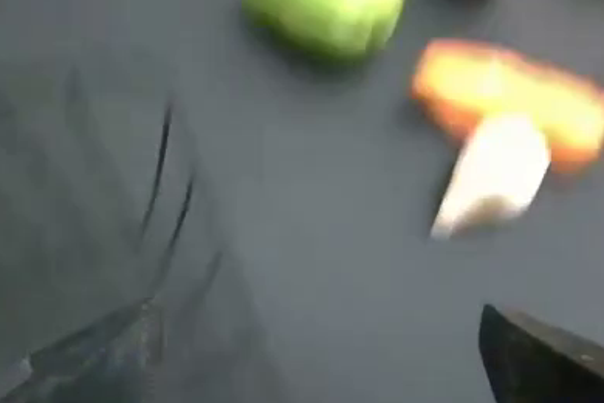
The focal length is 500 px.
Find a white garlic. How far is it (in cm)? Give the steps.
Position in the image: (504, 160)
Opposite edges: (479, 224), (521, 117)
Size in the image = sqrt((521 - 479)**2 + (224 - 117)**2) = 115 px
Real size ~ 7.0 cm
Distance from the camera = focal length * real size / size in the image = 500 * 7.0 / 115 = 30.4 cm
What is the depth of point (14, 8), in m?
0.333
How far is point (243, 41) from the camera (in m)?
0.343
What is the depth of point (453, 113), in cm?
31.5
